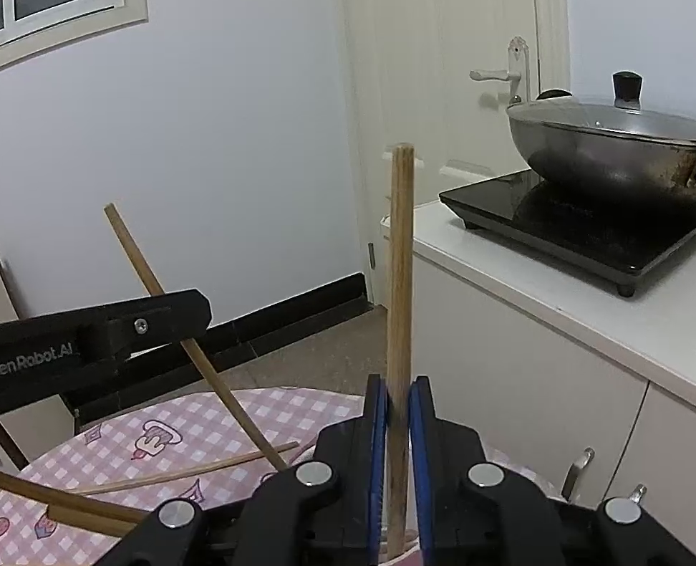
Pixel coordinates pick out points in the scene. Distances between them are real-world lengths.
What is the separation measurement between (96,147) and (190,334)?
1.433 m

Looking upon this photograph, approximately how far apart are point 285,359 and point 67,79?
4.205 feet

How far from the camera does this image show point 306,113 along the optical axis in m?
1.547

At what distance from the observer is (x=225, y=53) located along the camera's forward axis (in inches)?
52.52

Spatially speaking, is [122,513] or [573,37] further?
[573,37]

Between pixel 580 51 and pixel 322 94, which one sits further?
pixel 322 94

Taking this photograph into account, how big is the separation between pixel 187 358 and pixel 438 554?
175.3 cm

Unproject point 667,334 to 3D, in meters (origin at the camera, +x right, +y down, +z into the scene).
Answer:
(0.265, 0.044, 0.298)

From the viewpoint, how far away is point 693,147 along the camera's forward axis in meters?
0.314

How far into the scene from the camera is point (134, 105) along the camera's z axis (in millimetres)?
1274

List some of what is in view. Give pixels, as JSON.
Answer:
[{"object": "chopstick", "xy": [399, 271]}]

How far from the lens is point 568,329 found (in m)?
0.351

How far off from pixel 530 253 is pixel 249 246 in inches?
52.18

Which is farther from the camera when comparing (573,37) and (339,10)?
(339,10)

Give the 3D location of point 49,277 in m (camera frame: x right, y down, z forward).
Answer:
(-1.075, -0.016, 1.327)

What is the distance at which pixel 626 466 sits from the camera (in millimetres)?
323

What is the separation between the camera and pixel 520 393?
43.4cm

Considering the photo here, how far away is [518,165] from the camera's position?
0.951 metres
